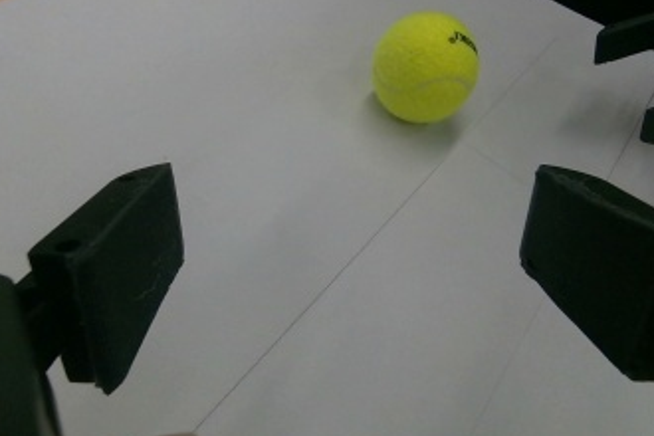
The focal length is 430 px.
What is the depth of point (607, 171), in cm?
30.2
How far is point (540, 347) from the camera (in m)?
0.219
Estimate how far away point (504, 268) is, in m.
0.242
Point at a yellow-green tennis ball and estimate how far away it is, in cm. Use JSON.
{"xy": [425, 72], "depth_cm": 24.6}
